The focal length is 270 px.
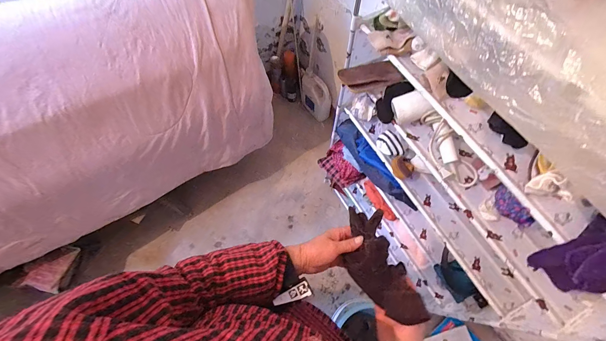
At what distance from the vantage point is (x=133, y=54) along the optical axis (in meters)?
0.792

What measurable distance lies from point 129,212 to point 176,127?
479 millimetres

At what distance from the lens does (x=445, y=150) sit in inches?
25.44

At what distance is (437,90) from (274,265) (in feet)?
1.540

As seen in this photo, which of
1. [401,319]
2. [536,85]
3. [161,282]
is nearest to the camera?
[161,282]

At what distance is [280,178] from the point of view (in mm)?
1554

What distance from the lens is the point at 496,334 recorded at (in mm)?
1189

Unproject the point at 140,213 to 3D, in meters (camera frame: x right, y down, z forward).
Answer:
(-0.719, 0.190, 1.184)

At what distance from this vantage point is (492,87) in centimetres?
37.7

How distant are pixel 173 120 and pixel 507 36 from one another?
36.37 inches

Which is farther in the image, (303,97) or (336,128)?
(303,97)

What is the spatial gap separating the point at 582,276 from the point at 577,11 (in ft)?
1.266

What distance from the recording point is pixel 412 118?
66.0cm

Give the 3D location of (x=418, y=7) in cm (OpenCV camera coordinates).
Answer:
(18.8, -26.6, 43.6)

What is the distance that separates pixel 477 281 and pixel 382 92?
57.2 cm

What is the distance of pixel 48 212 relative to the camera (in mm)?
969

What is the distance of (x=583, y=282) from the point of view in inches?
16.18

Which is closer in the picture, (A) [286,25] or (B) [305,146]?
(A) [286,25]

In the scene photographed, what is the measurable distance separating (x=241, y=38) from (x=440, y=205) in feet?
2.710

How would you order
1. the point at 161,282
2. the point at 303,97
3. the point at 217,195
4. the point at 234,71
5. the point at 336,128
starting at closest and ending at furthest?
the point at 161,282 → the point at 234,71 → the point at 336,128 → the point at 217,195 → the point at 303,97

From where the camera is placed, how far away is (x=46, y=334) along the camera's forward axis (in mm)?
164

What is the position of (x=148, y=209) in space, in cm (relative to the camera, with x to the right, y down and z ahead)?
(-69.9, 17.6, 121.0)

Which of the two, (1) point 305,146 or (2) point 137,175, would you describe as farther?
(1) point 305,146
